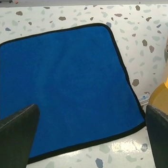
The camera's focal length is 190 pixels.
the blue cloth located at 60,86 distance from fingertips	26 centimeters.
